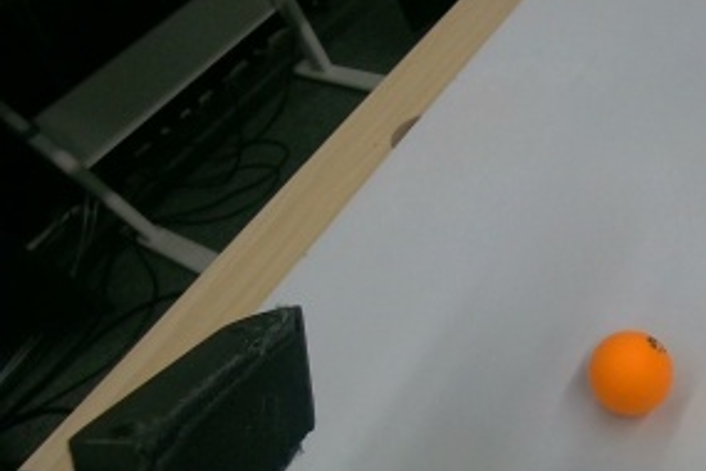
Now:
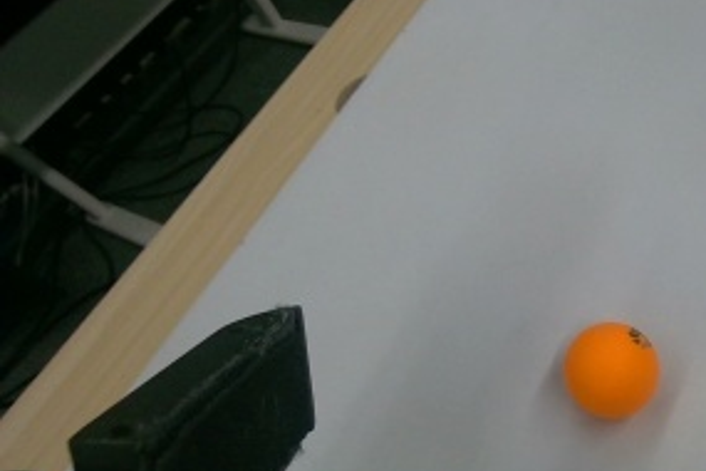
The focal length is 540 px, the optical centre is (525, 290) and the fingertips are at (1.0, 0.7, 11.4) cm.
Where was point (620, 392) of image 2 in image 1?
[637, 393]
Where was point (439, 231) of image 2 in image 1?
[479, 253]
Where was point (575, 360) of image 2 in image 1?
[598, 364]
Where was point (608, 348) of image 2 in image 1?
[628, 352]
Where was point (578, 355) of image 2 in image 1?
[601, 359]
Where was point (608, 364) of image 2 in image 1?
[627, 367]
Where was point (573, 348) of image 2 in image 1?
[597, 353]
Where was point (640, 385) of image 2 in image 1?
[655, 386]
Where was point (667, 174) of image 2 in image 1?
[686, 206]
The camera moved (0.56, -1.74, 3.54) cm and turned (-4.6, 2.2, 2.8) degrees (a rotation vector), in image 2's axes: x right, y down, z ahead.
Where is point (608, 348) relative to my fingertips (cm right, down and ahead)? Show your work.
Match in image 1: (628, 352)
Lens distortion: small
Without the rotation = (628, 352) rotated by (4.6, -2.2, -2.8) degrees = (608, 304)
Parallax in y = 304 - 348 = -44 px
Pixels from centre = 304 - 290 = 14 px
Depth = (focal length * move down - pixels from centre * move ahead) / parallax = (540 * (-1.74) - 14 * 3.54) / (-44) = (-939.6 - 49.56) / (-44) = -989.16 / (-44) = 22.5 cm
Right of the camera = (x - centre x) * depth / focal length = (608 - 525) * 22.5 / 540 = 3.5 cm
Down from the camera = (y - centre y) * depth / focal length = (348 - 290) * 22.5 / 540 = 2.4 cm
From the fingertips = (right, down, depth) - fingertips = (3.5, 2.4, 22.5) - (1.0, 0.7, 11.4) = (2.5, 1.7, 11.1) cm
Would the fingertips close on that exact spot? no
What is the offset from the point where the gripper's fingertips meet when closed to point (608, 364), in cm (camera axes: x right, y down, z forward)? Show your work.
Match in image 1: (627, 367)
Lens distortion: small
Without the rotation = (627, 367) rotated by (4.6, -2.2, -2.8) degrees = (607, 318)
Parallax in y = 318 - 364 = -46 px
Pixels from centre = 318 - 290 = 28 px
Depth = (focal length * move down - pixels from centre * move ahead) / parallax = (540 * (-1.74) - 28 * 3.54) / (-46) = (-939.6 - 99.12) / (-46) = -1038.72 / (-46) = 22.6 cm
Right of the camera = (x - centre x) * depth / focal length = (608 - 525) * 22.6 / 540 = 3.5 cm
Down from the camera = (y - centre y) * depth / focal length = (364 - 290) * 22.6 / 540 = 3.1 cm
From the fingertips = (right, down, depth) - fingertips = (3.5, 3.1, 22.6) - (1.0, 0.7, 11.4) = (2.5, 2.4, 11.2) cm
Would the fingertips close on that exact spot? no
